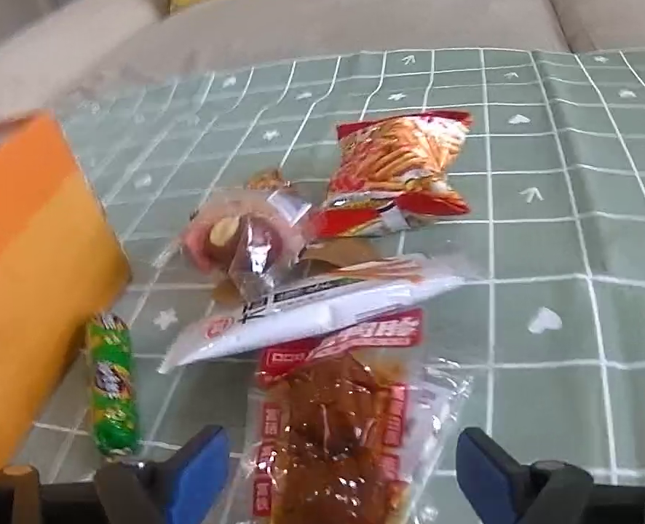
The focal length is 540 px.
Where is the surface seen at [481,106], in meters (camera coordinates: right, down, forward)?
(0.120, -0.121, 0.394)

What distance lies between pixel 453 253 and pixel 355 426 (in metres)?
0.130

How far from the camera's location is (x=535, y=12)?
573 mm

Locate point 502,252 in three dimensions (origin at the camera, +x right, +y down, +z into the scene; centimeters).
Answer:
(9.1, -0.6, 26.5)

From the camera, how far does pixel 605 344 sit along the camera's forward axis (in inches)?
8.17

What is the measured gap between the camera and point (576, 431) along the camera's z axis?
182 millimetres

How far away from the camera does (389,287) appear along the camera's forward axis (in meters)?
0.220

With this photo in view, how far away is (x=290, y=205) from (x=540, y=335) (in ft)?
0.424

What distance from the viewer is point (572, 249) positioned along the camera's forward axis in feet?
0.834

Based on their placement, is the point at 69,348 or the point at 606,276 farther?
the point at 69,348

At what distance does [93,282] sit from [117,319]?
39mm

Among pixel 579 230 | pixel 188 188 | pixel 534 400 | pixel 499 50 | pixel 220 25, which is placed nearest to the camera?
pixel 534 400

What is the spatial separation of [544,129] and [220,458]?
324 mm

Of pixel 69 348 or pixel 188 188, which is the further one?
pixel 188 188

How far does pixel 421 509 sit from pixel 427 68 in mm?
409

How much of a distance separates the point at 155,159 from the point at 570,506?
436mm

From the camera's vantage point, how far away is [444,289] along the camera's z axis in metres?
0.233

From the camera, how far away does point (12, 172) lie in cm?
23.2

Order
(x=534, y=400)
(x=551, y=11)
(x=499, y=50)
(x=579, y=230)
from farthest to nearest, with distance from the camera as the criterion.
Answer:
(x=551, y=11) > (x=499, y=50) > (x=579, y=230) > (x=534, y=400)

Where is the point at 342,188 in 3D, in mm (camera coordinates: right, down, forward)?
(10, -38, 282)

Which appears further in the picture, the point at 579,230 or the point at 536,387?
the point at 579,230

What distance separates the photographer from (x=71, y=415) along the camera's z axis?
246 mm

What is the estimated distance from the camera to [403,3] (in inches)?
24.16
